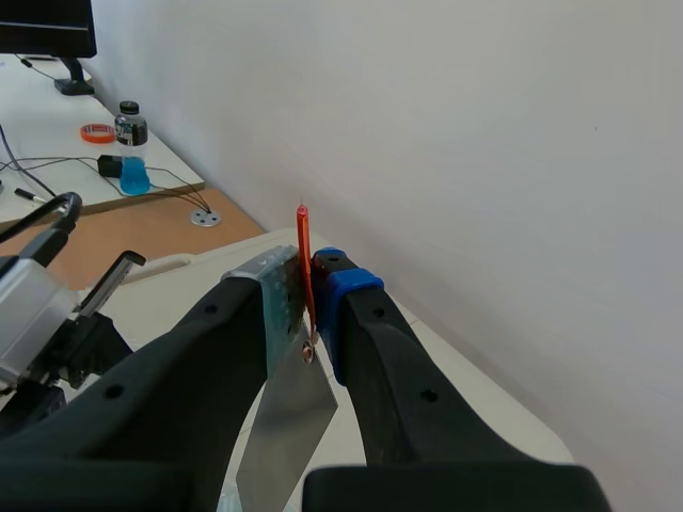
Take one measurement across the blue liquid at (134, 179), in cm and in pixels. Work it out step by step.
True span ~ 9.1 cm
Opposite edges: (134, 157), (134, 194)
Apparent span = 194 - 157 = 37 px
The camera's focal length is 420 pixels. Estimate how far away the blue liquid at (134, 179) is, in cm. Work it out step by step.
Distance = focal length * true span / apparent span = 420 * 9.1 / 37 = 103.3 cm
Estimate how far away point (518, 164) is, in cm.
58.2
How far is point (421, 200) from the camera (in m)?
0.713
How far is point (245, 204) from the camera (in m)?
1.083
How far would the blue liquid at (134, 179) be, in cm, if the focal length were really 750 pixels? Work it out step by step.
Distance = focal length * true span / apparent span = 750 * 9.1 / 37 = 184.5 cm
